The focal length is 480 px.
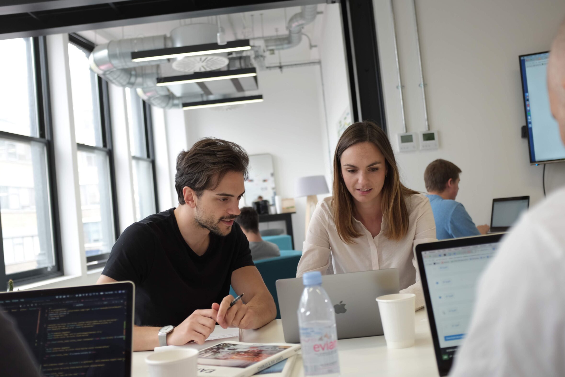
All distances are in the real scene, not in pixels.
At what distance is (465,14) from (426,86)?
56 centimetres

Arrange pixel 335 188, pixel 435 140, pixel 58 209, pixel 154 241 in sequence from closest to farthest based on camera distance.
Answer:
1. pixel 154 241
2. pixel 335 188
3. pixel 435 140
4. pixel 58 209

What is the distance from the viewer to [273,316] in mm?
1662

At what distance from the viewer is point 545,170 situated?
319 centimetres

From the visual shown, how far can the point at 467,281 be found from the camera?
98 cm

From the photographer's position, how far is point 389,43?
3.19 metres

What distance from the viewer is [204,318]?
1368 millimetres

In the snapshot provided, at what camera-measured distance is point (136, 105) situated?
312 inches

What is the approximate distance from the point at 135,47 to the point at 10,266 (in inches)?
105

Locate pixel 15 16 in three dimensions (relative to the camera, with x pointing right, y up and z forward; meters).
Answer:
(-1.95, 1.26, 3.46)

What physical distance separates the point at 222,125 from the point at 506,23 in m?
6.04

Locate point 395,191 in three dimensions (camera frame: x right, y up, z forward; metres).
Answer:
(0.47, -0.01, 1.99)

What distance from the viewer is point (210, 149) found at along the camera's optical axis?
6.22 ft

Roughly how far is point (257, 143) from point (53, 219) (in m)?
4.32

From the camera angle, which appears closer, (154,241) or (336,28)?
(154,241)

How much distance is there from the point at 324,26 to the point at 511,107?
3759mm

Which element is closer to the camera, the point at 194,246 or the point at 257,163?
the point at 194,246

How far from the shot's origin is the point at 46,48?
16.4 feet

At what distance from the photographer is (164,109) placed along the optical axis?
783cm

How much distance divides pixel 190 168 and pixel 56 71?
3913mm

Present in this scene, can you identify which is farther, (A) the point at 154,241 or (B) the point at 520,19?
(B) the point at 520,19

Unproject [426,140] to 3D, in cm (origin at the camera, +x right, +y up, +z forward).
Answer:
(96, 32, 318)

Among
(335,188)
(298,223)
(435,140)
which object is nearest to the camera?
(335,188)
